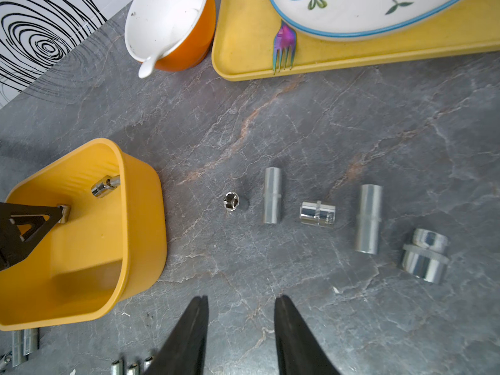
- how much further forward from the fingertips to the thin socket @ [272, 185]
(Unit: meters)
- 0.107 m.
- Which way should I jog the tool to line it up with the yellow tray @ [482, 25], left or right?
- Right.
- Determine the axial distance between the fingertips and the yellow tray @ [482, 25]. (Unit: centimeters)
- 12.6 cm.
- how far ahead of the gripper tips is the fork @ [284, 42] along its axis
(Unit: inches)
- 7.7 in.
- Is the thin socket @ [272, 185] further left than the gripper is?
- No.
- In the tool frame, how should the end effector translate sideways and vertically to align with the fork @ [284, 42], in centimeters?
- 4.4 cm right, 11.6 cm up.
